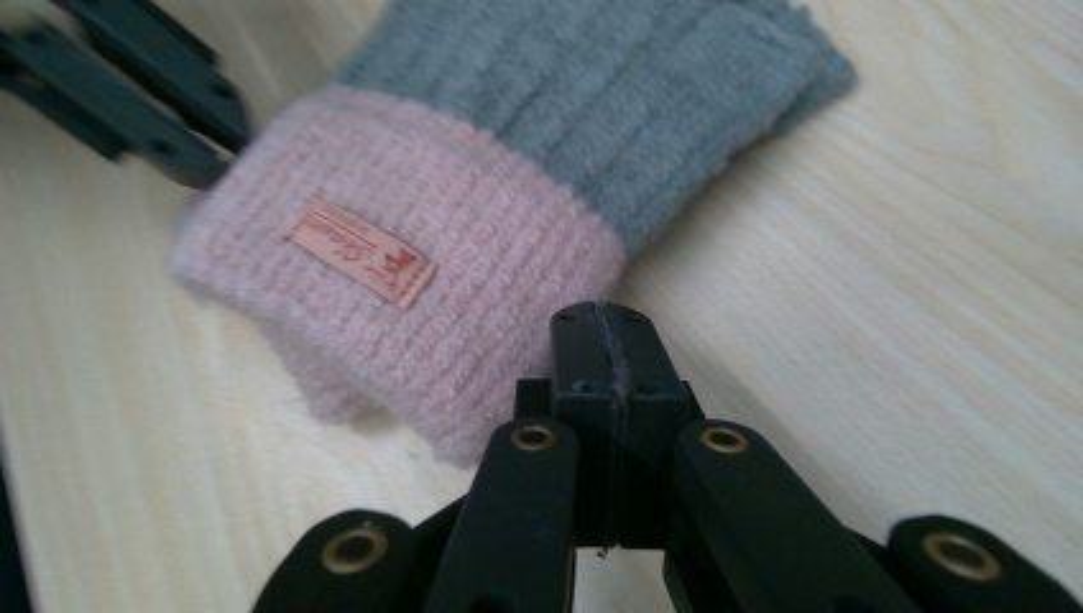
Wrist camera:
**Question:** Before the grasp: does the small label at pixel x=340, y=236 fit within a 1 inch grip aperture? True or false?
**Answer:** true

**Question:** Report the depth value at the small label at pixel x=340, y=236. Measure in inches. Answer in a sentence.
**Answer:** The camera sees the small label at pixel x=340, y=236 at a depth of 4.3 inches.

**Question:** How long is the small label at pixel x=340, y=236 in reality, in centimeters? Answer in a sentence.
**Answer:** The overall length of the small label at pixel x=340, y=236 works out to 2.9 centimeters.

